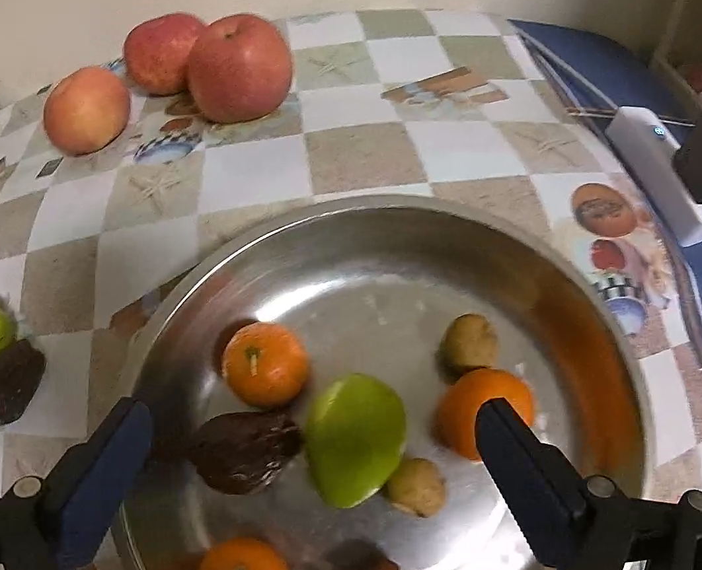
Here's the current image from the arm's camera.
(1) Where in the image do you see the steel bowl, and how far from the camera (in cm)?
Solution: (603, 310), 16 centimetres
(2) Checking: how far is the spot at pixel (515, 545) from my camera right now? Roughly is fine.
Solution: Somewhere near 14 centimetres.
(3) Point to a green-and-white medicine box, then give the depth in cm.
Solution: This photo doesn't show any green-and-white medicine box.
